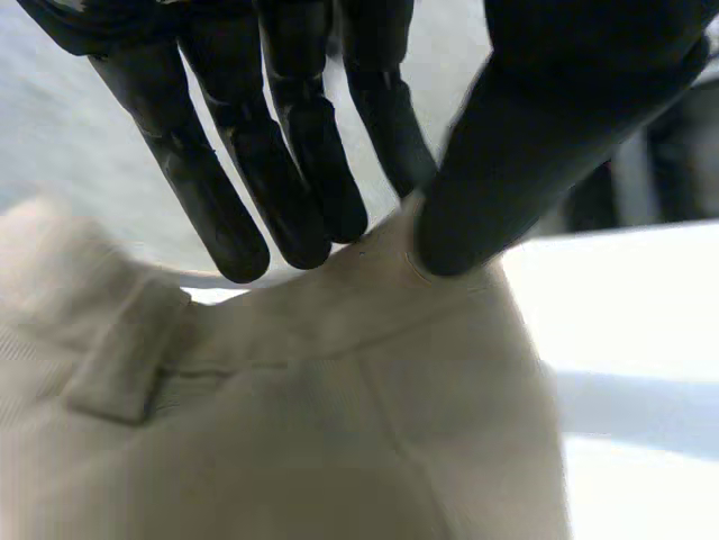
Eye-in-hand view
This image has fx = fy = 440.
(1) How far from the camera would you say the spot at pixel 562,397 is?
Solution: The camera sees the spot at pixel 562,397 at a depth of 0.316m.
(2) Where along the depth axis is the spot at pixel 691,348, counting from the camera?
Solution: The spot at pixel 691,348 has a depth from the camera of 0.320m.
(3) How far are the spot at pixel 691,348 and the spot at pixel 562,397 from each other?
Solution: The spot at pixel 691,348 and the spot at pixel 562,397 are 0.104m apart.
